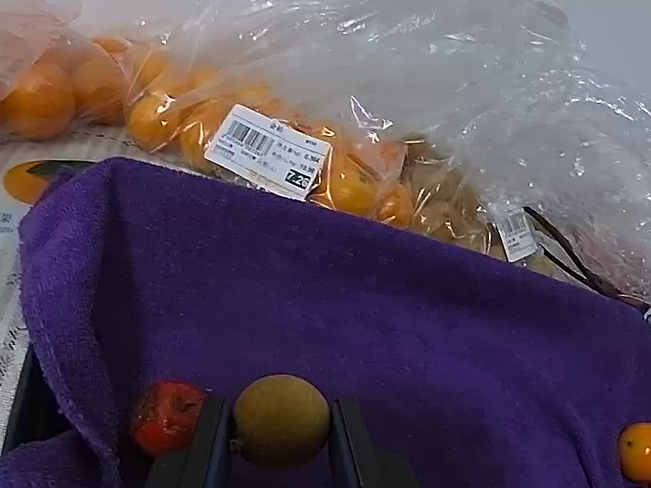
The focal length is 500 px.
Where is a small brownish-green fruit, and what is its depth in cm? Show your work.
Position in the image: (282, 421)
Opposite edges: (234, 421), (330, 421)
Span in the image = 330 - 234 = 96 px
Actual span ≈ 2.2 cm
Distance from the camera = focal length * actual span / span in the image = 500 * 2.2 / 96 = 11.5 cm
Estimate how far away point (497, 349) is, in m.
0.228
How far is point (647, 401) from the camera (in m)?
0.233
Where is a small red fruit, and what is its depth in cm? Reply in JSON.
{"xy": [167, 417], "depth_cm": 12.7}
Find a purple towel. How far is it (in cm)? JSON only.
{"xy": [369, 307], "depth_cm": 21.4}
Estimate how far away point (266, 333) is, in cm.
18.8
